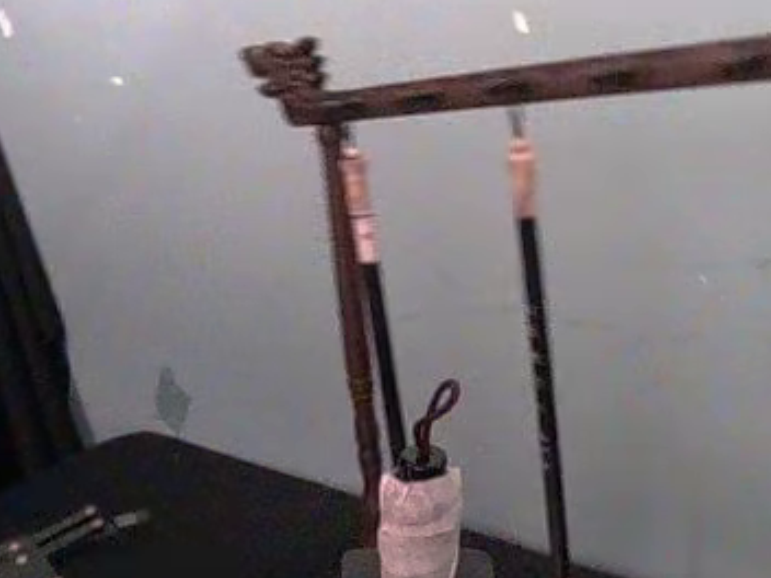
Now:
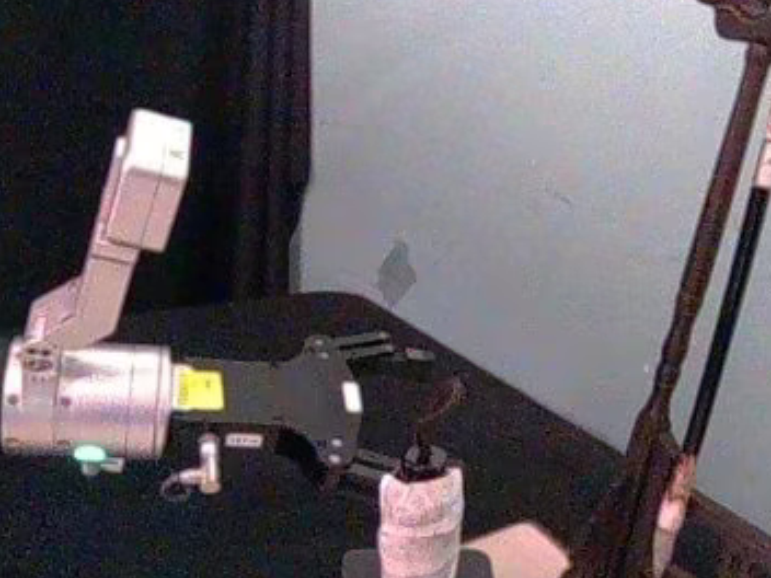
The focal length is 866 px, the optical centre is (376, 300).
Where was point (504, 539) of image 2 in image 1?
out of view
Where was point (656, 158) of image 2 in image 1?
hidden
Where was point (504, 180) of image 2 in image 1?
[230, 282]
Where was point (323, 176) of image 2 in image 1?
[74, 324]
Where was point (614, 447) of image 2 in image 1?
hidden
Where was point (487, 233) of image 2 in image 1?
[234, 337]
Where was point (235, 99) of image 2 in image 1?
out of view
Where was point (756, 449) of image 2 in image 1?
[527, 475]
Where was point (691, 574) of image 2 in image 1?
out of view
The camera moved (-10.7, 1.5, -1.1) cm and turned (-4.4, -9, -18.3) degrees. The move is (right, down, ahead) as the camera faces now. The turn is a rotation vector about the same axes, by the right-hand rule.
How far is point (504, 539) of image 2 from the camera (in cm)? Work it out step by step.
In image 1: out of view, so can't triangulate
Depth by eye ≈ 57.2 cm
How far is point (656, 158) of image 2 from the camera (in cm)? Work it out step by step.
In image 1: hidden, so can't triangulate
Depth by eye ≈ 64.9 cm
